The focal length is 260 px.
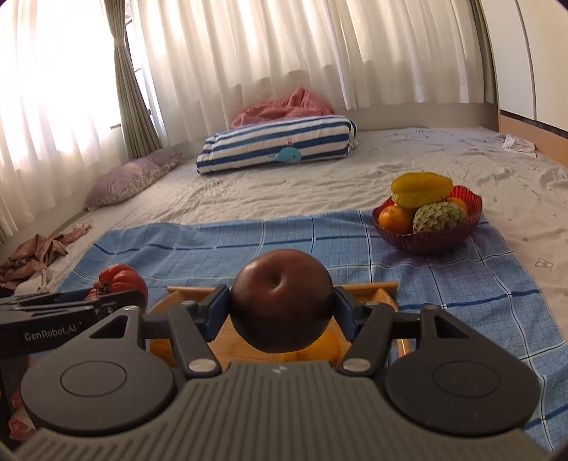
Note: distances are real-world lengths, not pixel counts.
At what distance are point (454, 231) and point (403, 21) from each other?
1.396 meters

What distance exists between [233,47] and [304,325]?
65.67 inches

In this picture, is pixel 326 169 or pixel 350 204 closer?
pixel 350 204

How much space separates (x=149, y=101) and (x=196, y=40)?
536mm

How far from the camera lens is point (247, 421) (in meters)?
0.040

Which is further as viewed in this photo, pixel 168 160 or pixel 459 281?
pixel 168 160

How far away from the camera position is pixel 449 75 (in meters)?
1.105

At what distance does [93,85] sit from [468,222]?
1.941 metres

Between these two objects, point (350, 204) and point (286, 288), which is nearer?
point (286, 288)

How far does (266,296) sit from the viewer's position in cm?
11.5

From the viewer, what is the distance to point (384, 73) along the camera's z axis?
123.3 centimetres

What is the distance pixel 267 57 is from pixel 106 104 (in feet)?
3.556

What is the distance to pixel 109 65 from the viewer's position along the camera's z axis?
4.114ft

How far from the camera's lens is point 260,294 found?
116 mm

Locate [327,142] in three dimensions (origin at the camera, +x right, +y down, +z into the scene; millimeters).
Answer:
(175, -317, 956)

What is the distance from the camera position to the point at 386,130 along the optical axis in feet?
4.236

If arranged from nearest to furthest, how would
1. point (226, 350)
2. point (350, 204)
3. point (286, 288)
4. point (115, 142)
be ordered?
point (286, 288)
point (226, 350)
point (350, 204)
point (115, 142)

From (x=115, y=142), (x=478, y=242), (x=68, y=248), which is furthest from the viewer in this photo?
(x=115, y=142)

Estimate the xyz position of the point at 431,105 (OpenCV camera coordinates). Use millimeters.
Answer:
(865, -692, 1235)

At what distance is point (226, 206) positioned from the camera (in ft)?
2.614

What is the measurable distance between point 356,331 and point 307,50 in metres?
1.580

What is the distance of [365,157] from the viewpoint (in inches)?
37.57

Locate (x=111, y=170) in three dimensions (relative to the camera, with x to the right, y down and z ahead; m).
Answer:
(-1.053, -0.347, 1.376)
